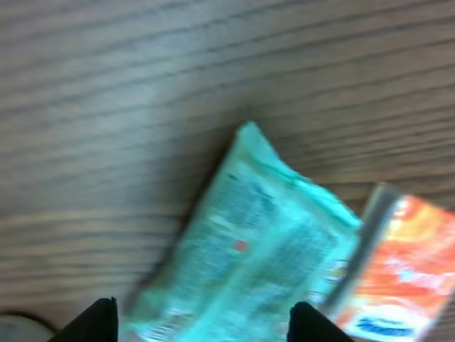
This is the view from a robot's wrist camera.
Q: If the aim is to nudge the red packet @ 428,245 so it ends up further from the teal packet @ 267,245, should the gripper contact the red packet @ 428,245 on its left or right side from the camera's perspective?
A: Left
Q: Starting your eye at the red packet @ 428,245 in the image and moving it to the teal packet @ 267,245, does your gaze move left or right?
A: Left
